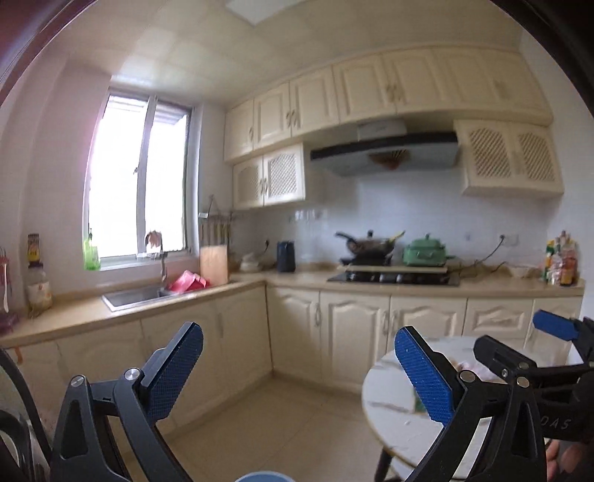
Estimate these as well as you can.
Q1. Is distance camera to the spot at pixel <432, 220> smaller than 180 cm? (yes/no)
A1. yes

